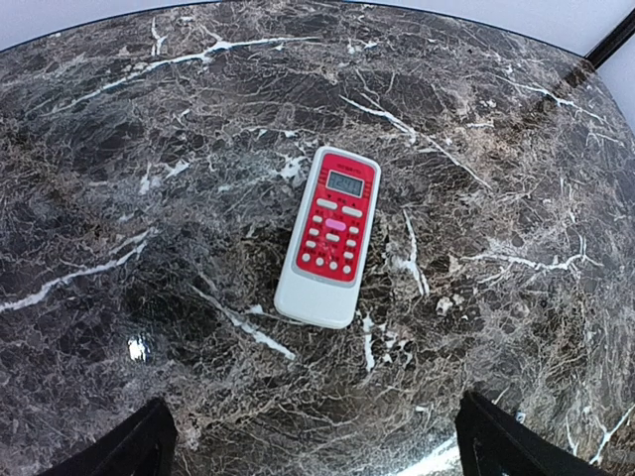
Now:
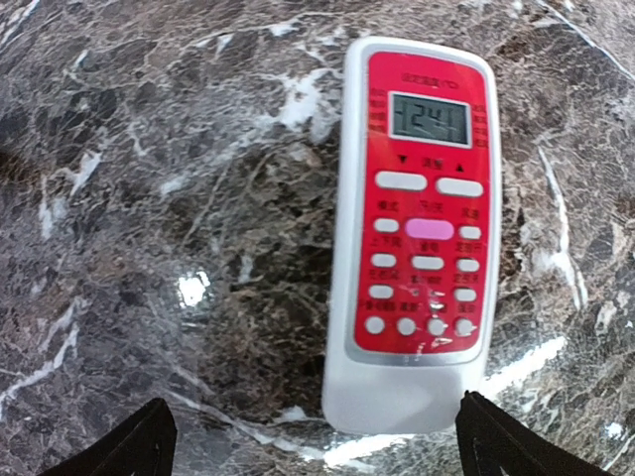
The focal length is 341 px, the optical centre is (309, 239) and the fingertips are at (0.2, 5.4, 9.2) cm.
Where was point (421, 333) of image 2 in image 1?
[326, 267]
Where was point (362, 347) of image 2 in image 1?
[298, 266]
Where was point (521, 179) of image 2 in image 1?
[389, 222]
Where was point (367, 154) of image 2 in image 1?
[315, 191]
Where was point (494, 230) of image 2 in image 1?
[366, 232]
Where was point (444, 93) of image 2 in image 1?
[353, 174]
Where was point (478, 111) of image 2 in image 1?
[368, 184]
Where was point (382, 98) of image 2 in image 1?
[326, 172]
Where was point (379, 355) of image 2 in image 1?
[305, 272]
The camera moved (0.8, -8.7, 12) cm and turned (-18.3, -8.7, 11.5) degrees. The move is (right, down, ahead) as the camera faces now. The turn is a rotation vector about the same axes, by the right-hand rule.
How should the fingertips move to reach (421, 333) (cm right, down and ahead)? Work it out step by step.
Same point in image 1: (326, 267)
Lens distortion: small
With the camera's turn undone = (326, 267) rotated by (18.3, 8.7, -11.5) degrees = (374, 147)
Shift in y = 147 - 333 = -186 px
Pixels from centre = 147 - 239 = -92 px
Depth = (focal length × move down - pixels from centre × move ahead) / shift = (341 × (-8.7) - (-92) × 12) / (-186) = (-2966.7 - (-1104)) / (-186) = -1862.7 / (-186) = 10.0 cm
Right of the camera ≈ 3.5 cm
Down from the camera ≈ 3.0 cm
From the fingertips = (right, down, depth) - fingertips = (3.5, 3.0, 10.0) - (0.2, 5.4, 9.2) = (3.3, -2.4, 0.8) cm
Would closing now pinch that exact spot? no
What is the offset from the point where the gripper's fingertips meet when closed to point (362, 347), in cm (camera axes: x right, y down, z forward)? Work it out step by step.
Same point in image 1: (298, 266)
Lens distortion: small
With the camera's turn undone = (298, 266) rotated by (18.3, 8.7, -11.5) degrees = (345, 152)
Shift in y = 152 - 347 = -195 px
Pixels from centre = 152 - 239 = -87 px
Depth = (focal length × move down - pixels from centre × move ahead) / shift = (341 × (-8.7) - (-87) × 12) / (-195) = (-2966.7 - (-1044)) / (-195) = -1922.7 / (-195) = 9.9 cm
Right of the camera ≈ 1.6 cm
Down from the camera ≈ 3.3 cm
From the fingertips = (right, down, depth) - fingertips = (1.6, 3.3, 9.9) - (0.2, 5.4, 9.2) = (1.4, -2.1, 0.7) cm
Would closing now pinch that exact spot? maybe
